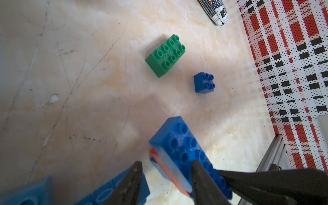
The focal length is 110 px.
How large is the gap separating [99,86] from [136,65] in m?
0.052

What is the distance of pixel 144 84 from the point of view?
0.157m

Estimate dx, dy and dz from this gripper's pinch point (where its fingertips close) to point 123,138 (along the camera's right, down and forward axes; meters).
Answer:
(-0.047, -0.011, 0.033)

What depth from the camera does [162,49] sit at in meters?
0.160

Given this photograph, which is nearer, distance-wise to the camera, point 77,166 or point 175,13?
point 77,166

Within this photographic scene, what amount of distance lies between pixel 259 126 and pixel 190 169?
0.403 meters

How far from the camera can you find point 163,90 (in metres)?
0.173

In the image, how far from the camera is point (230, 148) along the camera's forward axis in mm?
252

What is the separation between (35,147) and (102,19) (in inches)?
5.44

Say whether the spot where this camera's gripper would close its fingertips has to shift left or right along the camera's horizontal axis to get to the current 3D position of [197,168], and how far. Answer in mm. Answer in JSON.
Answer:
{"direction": "right", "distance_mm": 23}

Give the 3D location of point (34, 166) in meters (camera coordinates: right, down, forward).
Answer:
(-0.100, 0.047, 0.088)

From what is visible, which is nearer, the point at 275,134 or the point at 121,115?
the point at 121,115

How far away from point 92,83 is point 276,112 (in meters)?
0.688

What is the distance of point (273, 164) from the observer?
0.368 metres

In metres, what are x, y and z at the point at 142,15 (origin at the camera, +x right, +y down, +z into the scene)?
(-0.035, -0.122, 0.176)

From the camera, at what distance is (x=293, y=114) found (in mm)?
469

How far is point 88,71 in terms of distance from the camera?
4.72 inches

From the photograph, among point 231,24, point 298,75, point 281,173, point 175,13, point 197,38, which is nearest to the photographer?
point 281,173

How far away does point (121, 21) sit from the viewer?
15.3 centimetres

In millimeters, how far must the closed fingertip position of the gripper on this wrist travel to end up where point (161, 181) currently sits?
68

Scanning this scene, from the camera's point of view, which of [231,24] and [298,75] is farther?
[298,75]

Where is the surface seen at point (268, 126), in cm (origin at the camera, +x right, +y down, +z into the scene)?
(38.5, 8.9, 42.8)

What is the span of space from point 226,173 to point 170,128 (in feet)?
0.256

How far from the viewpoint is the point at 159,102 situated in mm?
165

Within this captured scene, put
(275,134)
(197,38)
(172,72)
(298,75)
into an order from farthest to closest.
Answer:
(275,134)
(298,75)
(197,38)
(172,72)

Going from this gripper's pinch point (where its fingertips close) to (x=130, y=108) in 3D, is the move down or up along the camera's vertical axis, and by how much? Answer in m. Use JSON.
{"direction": "up", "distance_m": 0.042}
